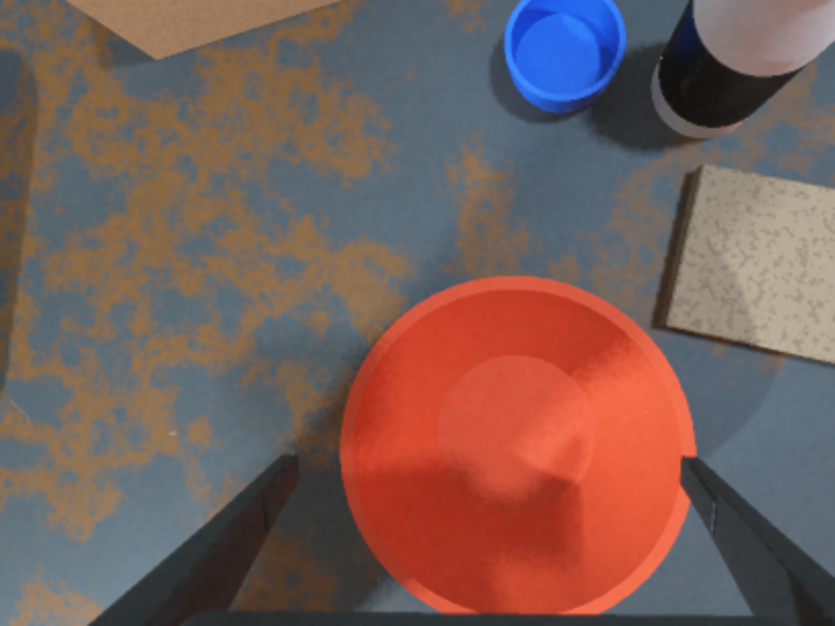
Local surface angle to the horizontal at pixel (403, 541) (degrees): 56°
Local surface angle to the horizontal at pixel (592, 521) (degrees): 50°
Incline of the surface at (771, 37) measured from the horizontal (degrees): 69°
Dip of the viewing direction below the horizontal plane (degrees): 79°
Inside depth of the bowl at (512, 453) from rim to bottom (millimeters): 34 mm
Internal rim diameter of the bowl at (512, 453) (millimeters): 119 mm
